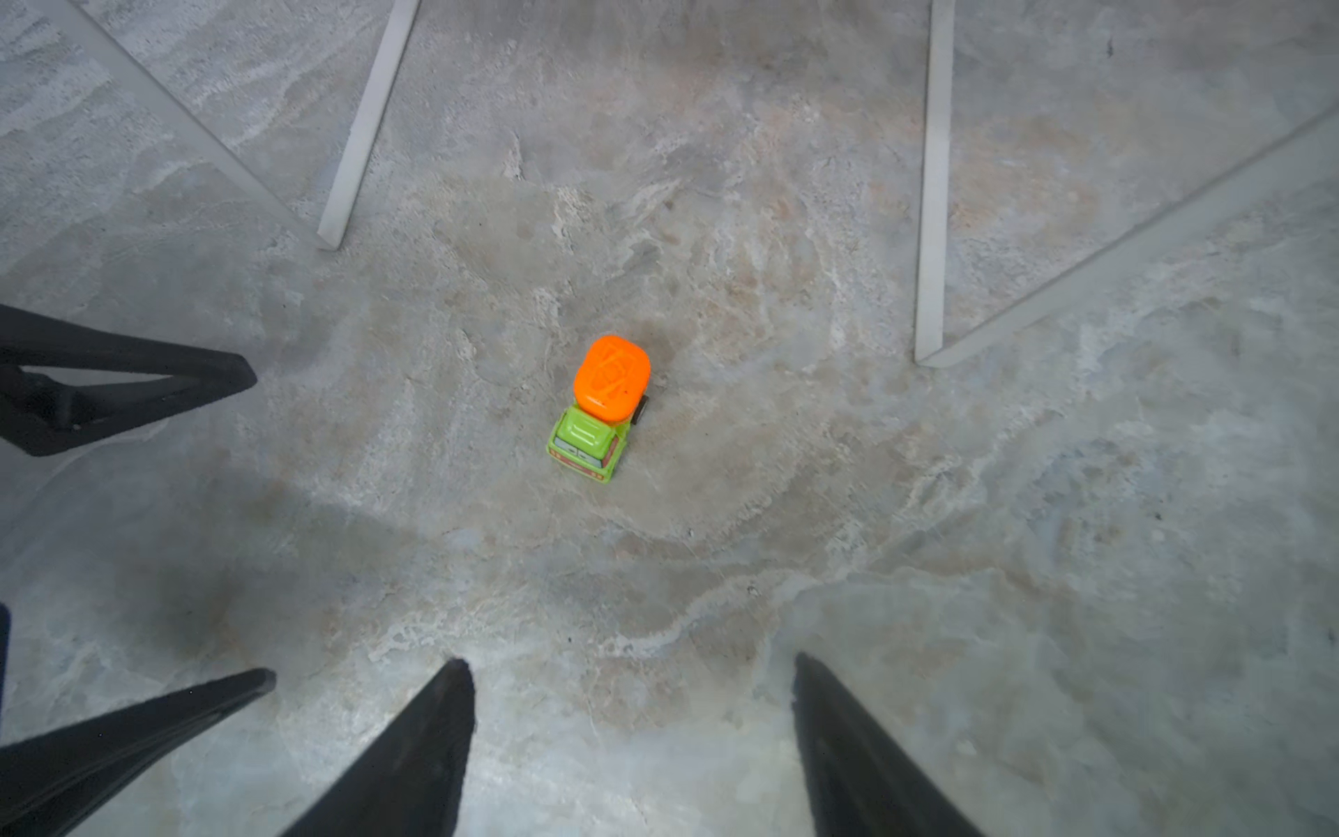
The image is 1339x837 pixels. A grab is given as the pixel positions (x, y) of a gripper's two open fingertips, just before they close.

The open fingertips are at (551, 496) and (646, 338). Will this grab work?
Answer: Yes

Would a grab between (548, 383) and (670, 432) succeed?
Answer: Yes

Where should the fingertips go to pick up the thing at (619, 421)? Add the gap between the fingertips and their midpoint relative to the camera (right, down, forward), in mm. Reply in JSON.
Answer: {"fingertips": [[555, 391], [655, 441]], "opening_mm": 47, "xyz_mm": [-13, 0, 200]}

